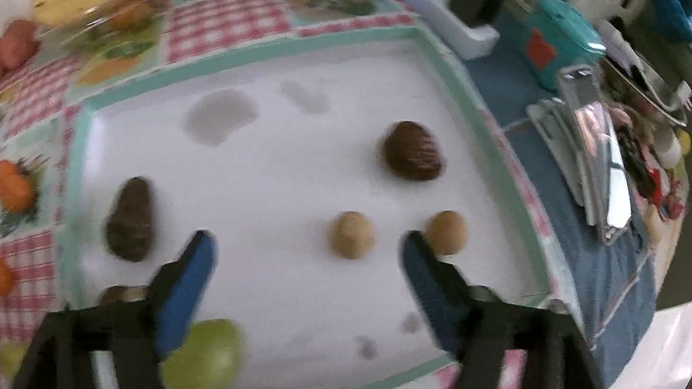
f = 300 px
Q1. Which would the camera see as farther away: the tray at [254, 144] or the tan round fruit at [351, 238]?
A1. The tray.

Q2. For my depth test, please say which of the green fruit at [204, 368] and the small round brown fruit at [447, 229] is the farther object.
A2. The small round brown fruit.

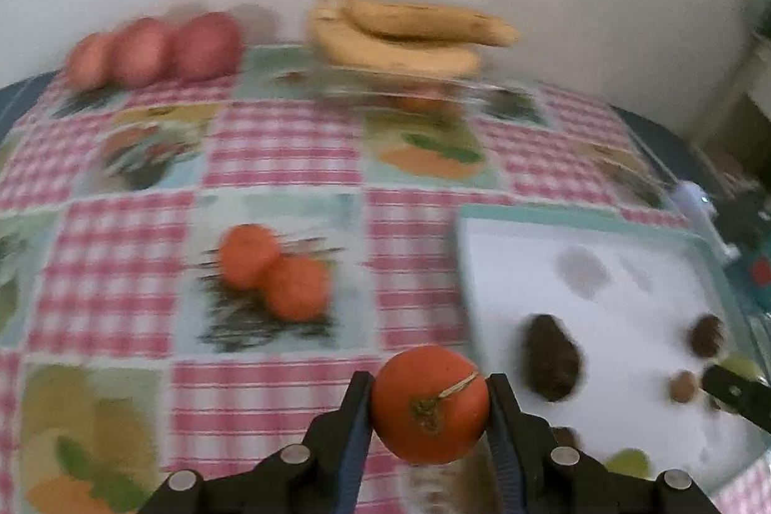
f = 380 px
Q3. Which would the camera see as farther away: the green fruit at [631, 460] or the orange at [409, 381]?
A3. The green fruit.

